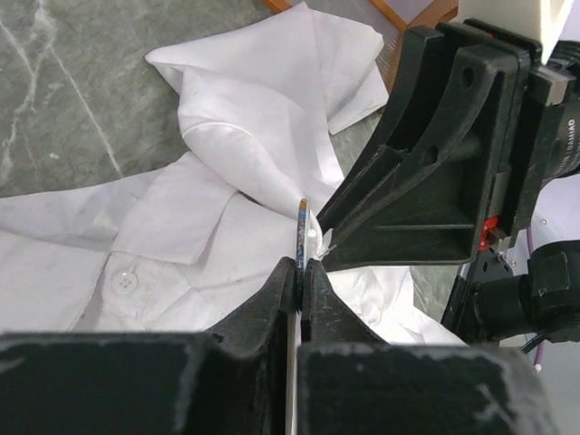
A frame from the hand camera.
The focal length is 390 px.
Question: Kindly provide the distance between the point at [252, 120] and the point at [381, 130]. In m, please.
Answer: 0.127 m

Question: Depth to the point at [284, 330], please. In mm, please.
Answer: 82 mm

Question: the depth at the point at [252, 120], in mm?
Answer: 293 mm

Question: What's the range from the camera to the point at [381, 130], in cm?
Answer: 19.2 cm

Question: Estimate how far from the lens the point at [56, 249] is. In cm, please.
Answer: 24.0 cm

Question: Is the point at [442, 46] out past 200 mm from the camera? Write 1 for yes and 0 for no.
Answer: 0

